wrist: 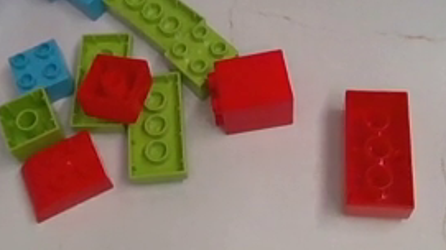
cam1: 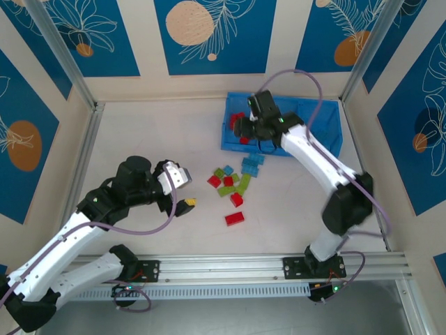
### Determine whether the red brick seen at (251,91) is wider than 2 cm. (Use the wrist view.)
yes

